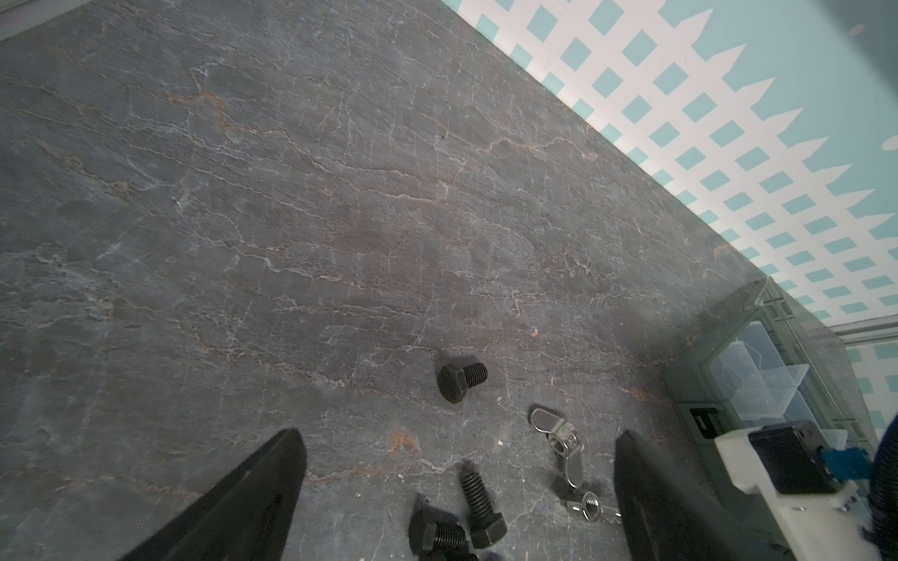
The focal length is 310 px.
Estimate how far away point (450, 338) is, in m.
0.239
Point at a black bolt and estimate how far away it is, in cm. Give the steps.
Position in the image: (456, 378)
Edges: (441, 392), (477, 363)
Apparent size = √((477 - 441)² + (392 - 363)²) = 46 px
Real size ≈ 3.2 cm
Depth = focal length × real size / apparent size = 310 × 3.2 / 46 = 21.6 cm
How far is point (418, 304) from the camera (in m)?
0.238
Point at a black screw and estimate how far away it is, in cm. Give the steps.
Position in the image: (431, 534)
Edges: (409, 533), (461, 526)
Apparent size = √((461 - 409)² + (533 - 526)²) = 52 px
Real size ≈ 3.1 cm
Depth = focal length × real size / apparent size = 310 × 3.1 / 52 = 18.5 cm
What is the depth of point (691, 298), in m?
0.416
